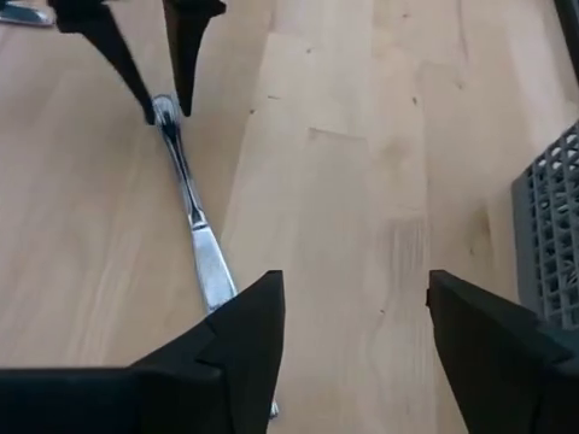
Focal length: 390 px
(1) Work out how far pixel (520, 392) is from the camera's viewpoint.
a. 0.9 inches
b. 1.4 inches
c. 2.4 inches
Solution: c. 2.4 inches
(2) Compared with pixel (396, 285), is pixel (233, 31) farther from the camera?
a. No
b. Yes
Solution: b. Yes
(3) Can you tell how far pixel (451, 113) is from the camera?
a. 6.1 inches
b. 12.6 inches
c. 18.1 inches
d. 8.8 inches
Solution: b. 12.6 inches
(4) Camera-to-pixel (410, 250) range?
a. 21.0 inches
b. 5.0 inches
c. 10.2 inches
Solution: c. 10.2 inches
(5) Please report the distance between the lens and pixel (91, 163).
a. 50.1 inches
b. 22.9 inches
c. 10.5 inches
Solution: c. 10.5 inches
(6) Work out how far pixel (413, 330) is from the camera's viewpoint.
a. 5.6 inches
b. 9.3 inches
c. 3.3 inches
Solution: b. 9.3 inches
